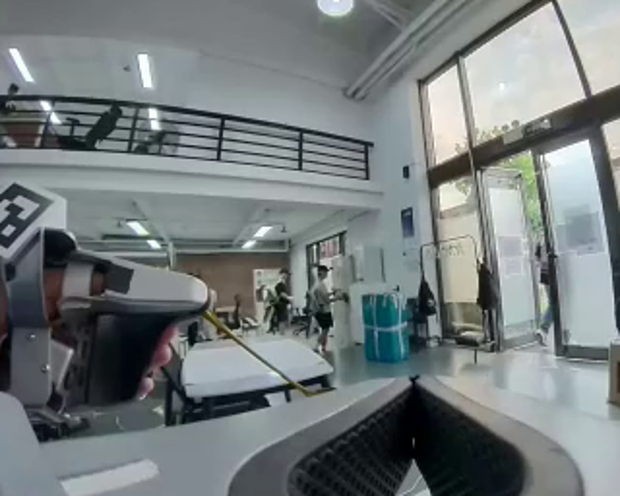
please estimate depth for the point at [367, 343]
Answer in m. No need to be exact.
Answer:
3.8 metres
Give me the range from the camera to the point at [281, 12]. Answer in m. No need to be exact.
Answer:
4.4 metres
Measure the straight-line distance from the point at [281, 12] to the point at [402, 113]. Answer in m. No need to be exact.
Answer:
2.8 metres
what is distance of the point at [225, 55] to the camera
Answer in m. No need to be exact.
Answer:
4.5 metres
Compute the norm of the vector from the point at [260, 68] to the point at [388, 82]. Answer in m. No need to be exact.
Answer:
2.3 metres
